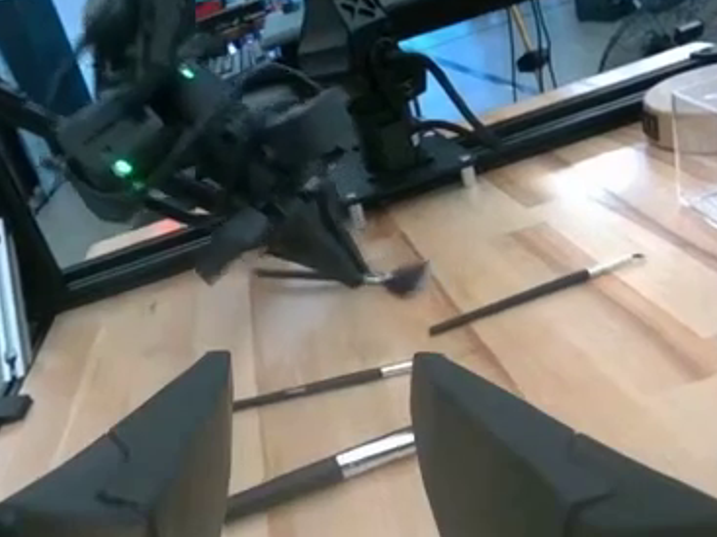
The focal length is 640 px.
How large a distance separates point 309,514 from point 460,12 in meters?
0.782

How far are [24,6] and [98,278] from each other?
190.60 inches

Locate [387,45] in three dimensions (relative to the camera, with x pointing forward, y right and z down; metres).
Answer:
(0.552, 0.023, -0.191)

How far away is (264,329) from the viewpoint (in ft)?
1.510

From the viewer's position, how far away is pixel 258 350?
43.7 centimetres

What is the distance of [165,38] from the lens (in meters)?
0.402

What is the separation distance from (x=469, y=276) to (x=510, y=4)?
605 mm

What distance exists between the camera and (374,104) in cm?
57.5

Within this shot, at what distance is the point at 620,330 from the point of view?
363mm

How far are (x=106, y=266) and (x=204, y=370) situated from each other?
0.585 meters

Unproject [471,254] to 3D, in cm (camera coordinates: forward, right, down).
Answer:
(48.1, 8.1, -1.0)

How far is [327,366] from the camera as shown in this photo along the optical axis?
1.313 ft

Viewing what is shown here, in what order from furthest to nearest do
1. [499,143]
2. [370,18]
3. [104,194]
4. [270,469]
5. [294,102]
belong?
[499,143], [370,18], [294,102], [104,194], [270,469]

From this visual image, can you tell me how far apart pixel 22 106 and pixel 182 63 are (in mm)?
185

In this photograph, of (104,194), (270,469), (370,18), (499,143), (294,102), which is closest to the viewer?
(270,469)

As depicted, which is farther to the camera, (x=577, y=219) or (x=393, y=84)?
(x=393, y=84)

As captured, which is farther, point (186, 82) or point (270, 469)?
point (186, 82)

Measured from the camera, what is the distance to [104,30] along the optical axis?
39.8 cm

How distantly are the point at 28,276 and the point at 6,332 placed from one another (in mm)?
74

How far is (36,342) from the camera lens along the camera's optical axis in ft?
1.734

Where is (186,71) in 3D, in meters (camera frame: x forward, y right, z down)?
(0.426, -0.119, -0.137)

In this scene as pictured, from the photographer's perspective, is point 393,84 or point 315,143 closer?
point 315,143

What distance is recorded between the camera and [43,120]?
20.29 inches
